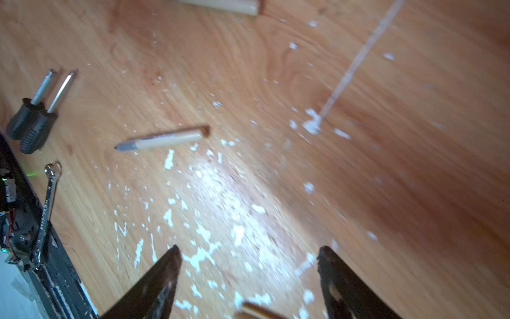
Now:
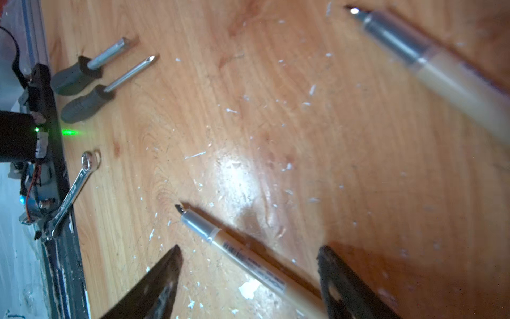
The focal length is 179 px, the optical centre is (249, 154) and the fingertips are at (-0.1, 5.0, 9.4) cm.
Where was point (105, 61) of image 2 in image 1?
[43, 94]
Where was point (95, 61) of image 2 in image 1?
[35, 96]
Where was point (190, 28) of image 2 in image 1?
[89, 42]
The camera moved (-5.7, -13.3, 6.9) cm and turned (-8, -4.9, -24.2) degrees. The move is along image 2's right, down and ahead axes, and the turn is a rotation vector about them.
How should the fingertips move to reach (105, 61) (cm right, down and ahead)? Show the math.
Match in image 1: (43, 94)
Lens distortion: small
Without the rotation = (43, 94) rotated by (8, 4.9, 24.2) degrees = (106, -7)
Disparity in y = -7 - 61 = -68 px
Pixels from centre = -7 - 154 = -161 px
Depth = (focal length * move down - pixels from centre * move ahead) / disparity = (179 * (-13.3) - (-161) * 6.9) / (-68) = (-2380.7 - (-1110.9)) / (-68) = -1269.8 / (-68) = 18.7 cm
Right of the camera ≈ -15.2 cm
Down from the camera ≈ -9.1 cm
Offset = (right, down, depth) - fingertips = (-15.2, -9.1, 18.7) - (-0.1, 5.0, 9.4) = (-15.1, -14.1, 9.3) cm
Is that point where the fingertips would close? no
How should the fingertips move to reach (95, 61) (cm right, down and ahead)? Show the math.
Match in image 1: (35, 96)
Lens distortion: small
Without the rotation = (35, 96) rotated by (8, 4.9, 24.2) degrees = (98, -8)
Disparity in y = -8 - 61 = -69 px
Pixels from centre = -8 - 154 = -162 px
Depth = (focal length * move down - pixels from centre * move ahead) / disparity = (179 * (-13.3) - (-162) * 6.9) / (-69) = (-2380.7 - (-1117.8)) / (-69) = -1262.9 / (-69) = 18.3 cm
Right of the camera ≈ -15.8 cm
Down from the camera ≈ -9.0 cm
Offset = (right, down, depth) - fingertips = (-15.8, -9.0, 18.3) - (-0.1, 5.0, 9.4) = (-15.7, -14.0, 8.9) cm
Is that point where the fingertips would close? no
